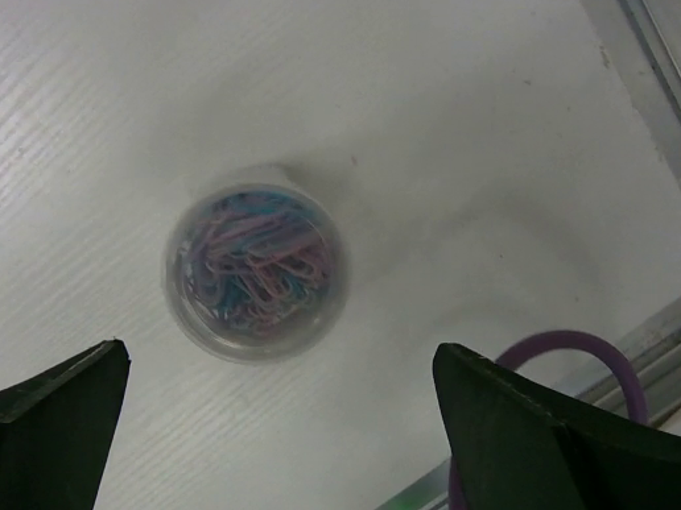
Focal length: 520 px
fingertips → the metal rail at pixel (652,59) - 20.7 cm
